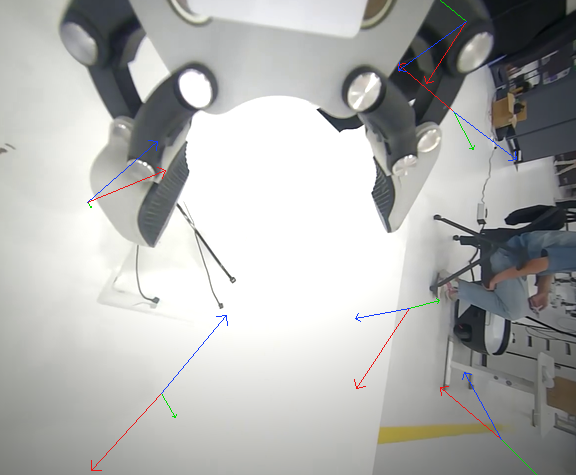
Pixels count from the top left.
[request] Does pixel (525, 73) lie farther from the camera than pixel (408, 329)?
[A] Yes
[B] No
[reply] [A]
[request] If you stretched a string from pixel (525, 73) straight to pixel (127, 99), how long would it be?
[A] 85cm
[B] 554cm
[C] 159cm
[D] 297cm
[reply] [B]
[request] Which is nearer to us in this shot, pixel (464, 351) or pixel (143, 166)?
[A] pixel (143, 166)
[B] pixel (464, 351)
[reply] [A]
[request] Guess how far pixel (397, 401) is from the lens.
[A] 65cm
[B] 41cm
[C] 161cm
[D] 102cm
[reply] [C]
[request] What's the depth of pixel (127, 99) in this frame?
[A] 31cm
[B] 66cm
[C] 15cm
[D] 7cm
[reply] [D]
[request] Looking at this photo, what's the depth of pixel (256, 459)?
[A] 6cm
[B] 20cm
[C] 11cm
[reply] [B]
